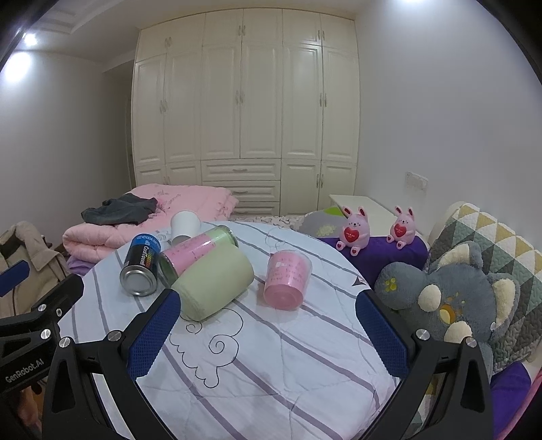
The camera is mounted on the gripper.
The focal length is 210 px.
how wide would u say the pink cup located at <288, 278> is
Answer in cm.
Approximately 5.8cm.
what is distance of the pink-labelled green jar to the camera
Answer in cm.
Approximately 31.6cm.
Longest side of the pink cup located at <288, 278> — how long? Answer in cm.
Approximately 8.7cm.
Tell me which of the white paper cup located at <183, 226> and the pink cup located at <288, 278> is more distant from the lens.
The white paper cup.
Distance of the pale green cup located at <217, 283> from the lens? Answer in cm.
Approximately 25.5cm.
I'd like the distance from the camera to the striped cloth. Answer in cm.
Approximately 20.8cm.
